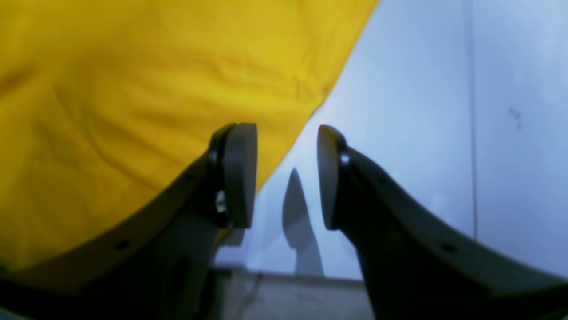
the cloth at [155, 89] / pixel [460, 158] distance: 23.5 cm.
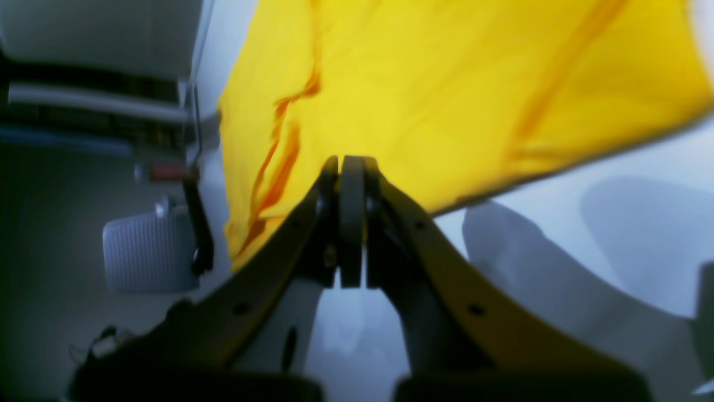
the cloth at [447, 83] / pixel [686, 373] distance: 19.1 cm.
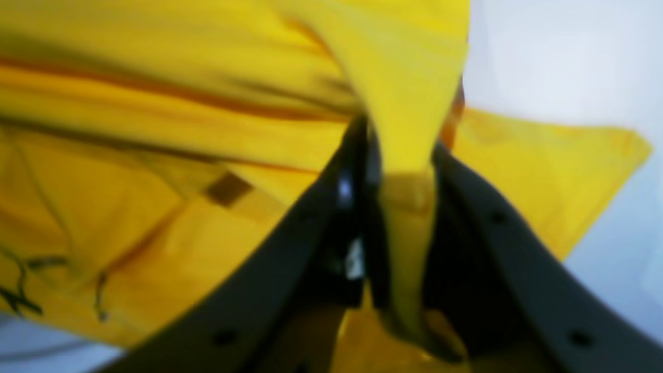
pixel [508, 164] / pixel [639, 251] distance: 5.9 cm.
